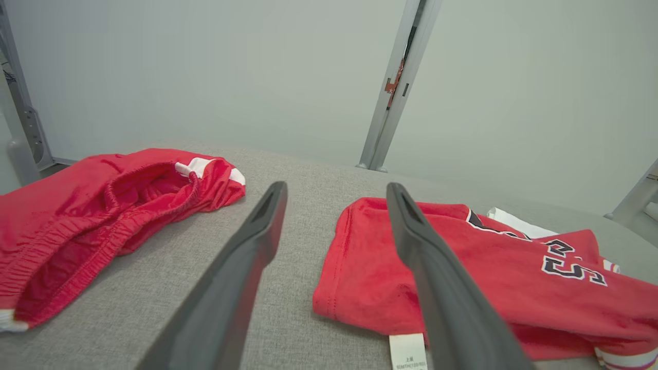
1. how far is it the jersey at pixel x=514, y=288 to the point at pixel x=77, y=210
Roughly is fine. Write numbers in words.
Thirty-eight centimetres.
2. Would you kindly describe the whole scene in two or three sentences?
A grey, textured surface holds a red garment with white trim on one side and a red garment with black and white lettering or numbering on the other. Pale panels and metal posts stand behind the surface. Two dark gripper fingers extend into view from the bottom edge.
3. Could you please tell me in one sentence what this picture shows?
Two red pieces of fabric that look like clothing lie on a grey surface, with the two dark fingers of a gripper reaching in from the bottom.
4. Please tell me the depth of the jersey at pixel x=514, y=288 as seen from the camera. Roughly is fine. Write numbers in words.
Twenty-two centimetres.
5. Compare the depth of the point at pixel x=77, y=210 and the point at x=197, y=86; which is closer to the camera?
The point at pixel x=77, y=210.
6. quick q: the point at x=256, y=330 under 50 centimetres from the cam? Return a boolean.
True
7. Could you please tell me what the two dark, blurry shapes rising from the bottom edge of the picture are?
They are the fingers of a gripper.
